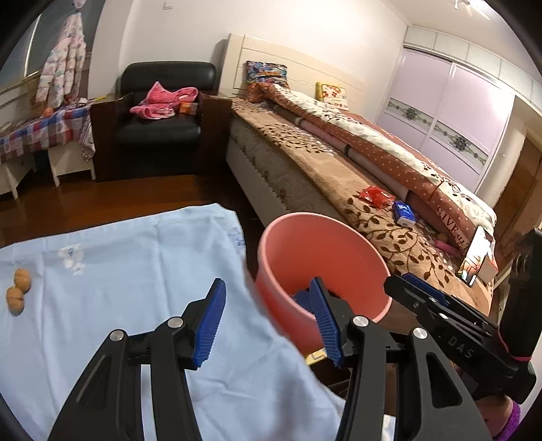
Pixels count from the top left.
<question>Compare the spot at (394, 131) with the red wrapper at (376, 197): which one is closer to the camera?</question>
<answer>the red wrapper at (376, 197)</answer>
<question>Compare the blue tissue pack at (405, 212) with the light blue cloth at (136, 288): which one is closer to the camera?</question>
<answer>the light blue cloth</answer>
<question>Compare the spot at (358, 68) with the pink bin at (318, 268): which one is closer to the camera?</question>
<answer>the pink bin at (318, 268)</answer>
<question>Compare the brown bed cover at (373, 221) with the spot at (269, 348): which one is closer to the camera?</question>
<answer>the spot at (269, 348)</answer>
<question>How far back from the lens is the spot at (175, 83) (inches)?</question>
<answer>approx. 46.9in</answer>
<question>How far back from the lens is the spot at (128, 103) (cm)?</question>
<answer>approx. 98.6cm</answer>
